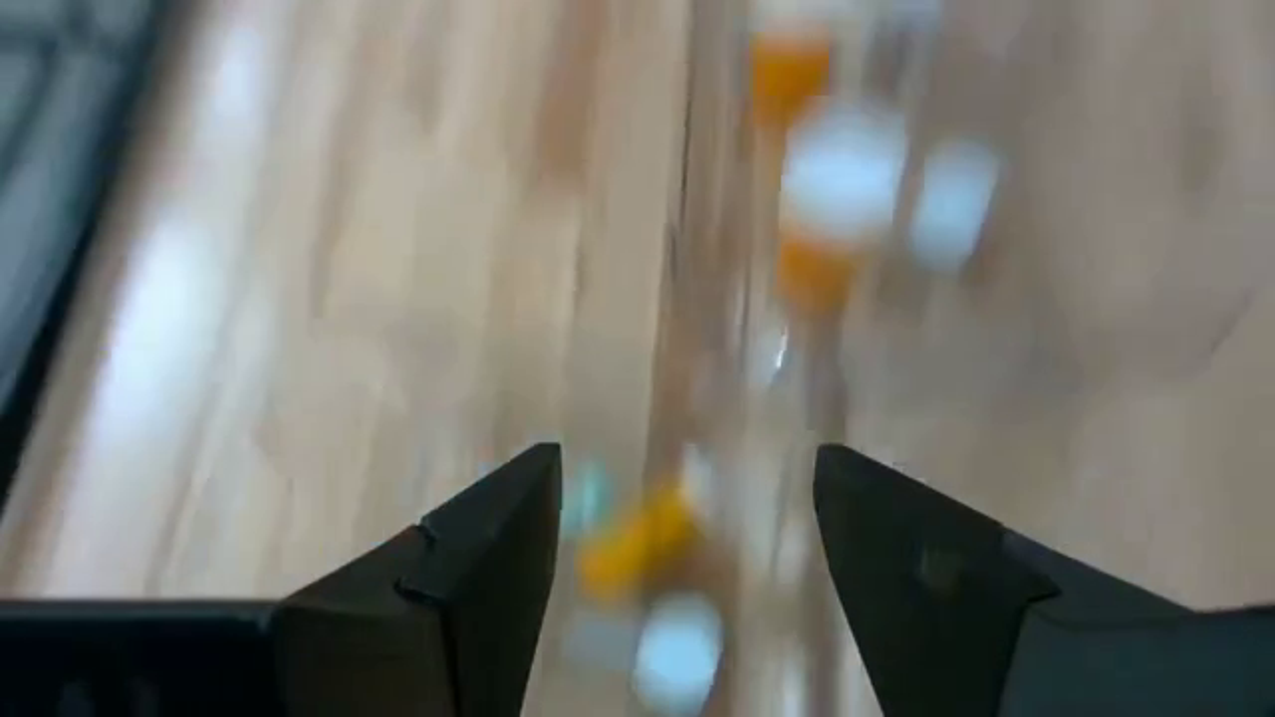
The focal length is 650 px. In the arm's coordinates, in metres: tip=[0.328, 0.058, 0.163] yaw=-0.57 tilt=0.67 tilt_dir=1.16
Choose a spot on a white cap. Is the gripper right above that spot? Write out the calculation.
White cap: at (847, 148)
Where the gripper would land: (719, 534)
Gap right in the image: about 0.054 m
Gap up in the image: about 0.131 m
Image right, in the arm's axes = (cos(yaw), sin(yaw)) = (cos(-0.57), sin(-0.57)) = (0.842, -0.540)
Image up, in the arm's axes = (-sin(yaw), cos(yaw)) = (0.540, 0.842)
Move = gap right * image right + gap up * image up = 0.054 * (0.842, -0.540) + 0.131 * (0.540, 0.842) = (0.116, 0.081) m
Goal = tip + move = (0.328, 0.058) + (0.116, 0.081) = (0.444, 0.139) m
Length of the move = sqrt(0.116^2 + 0.081^2) = 0.141 m
Lined up (within 0.02 m)? 0.141 >= 0.02, so no
